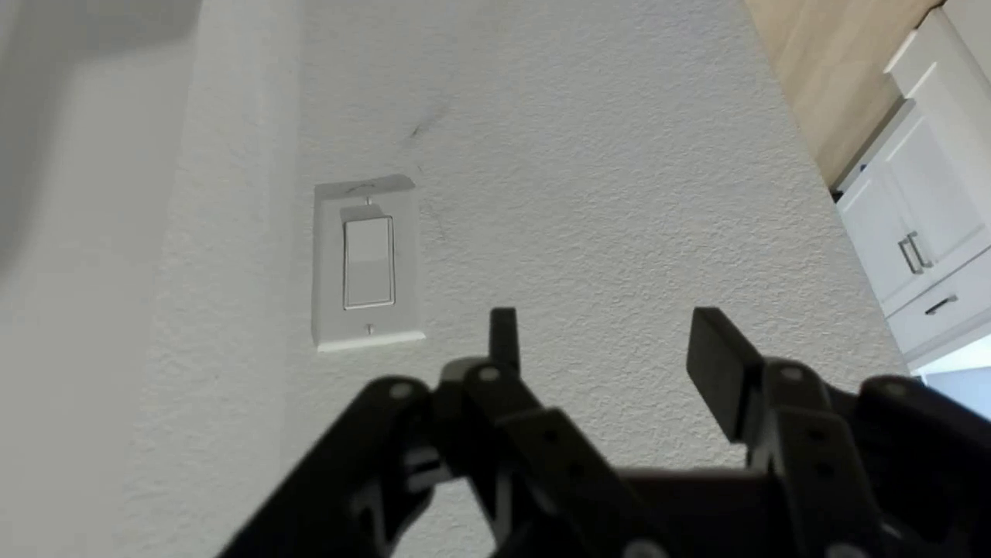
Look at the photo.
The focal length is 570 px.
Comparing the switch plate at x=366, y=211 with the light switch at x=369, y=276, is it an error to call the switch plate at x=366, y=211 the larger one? No.
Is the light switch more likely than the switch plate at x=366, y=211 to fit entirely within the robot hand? Yes.
